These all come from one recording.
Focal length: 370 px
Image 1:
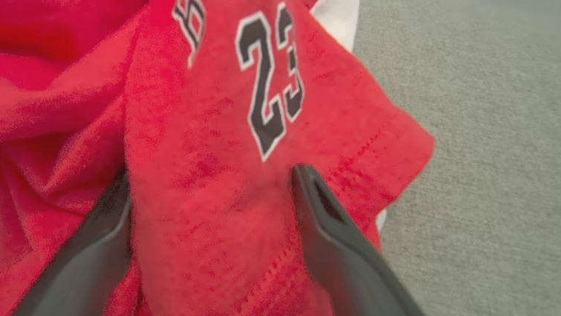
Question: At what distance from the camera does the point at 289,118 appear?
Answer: 10.8 cm.

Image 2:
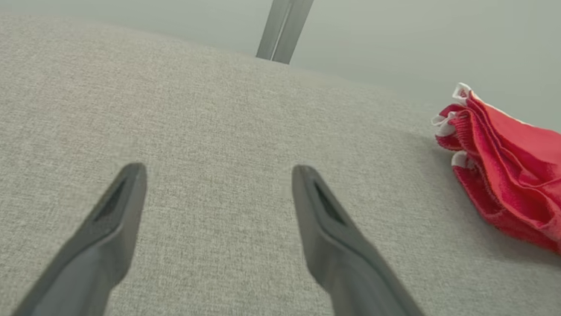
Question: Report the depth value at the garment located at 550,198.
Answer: 26.8 cm.

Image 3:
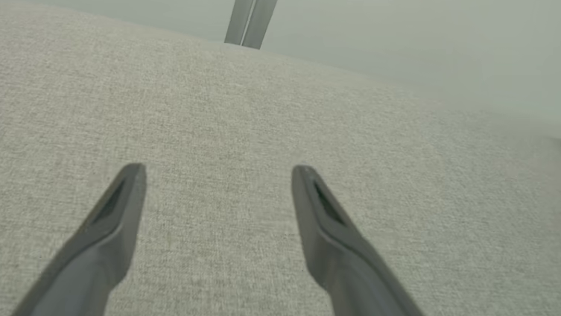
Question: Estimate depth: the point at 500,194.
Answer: 31.2 cm.

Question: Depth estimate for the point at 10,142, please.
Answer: 17.4 cm.

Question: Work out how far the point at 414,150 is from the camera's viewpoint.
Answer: 31.6 cm.

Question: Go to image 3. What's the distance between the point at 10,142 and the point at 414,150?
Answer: 29.0 cm.

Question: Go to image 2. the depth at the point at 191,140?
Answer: 26.0 cm.

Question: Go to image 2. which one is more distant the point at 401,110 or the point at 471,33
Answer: The point at 471,33.

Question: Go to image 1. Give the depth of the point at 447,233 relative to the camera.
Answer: 15.7 cm.

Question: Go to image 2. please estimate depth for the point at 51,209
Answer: 17.8 cm.

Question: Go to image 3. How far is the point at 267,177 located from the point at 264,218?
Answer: 3.3 cm.

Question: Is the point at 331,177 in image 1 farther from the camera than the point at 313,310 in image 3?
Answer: No.

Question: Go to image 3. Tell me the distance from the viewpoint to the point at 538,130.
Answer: 48.3 cm.

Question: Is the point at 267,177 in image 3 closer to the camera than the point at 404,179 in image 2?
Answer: Yes.

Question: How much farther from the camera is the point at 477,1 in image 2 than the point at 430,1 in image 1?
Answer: 46.2 cm.

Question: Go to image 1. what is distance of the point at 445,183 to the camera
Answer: 17.4 cm.

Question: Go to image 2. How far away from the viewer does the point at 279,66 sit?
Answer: 44.4 cm.

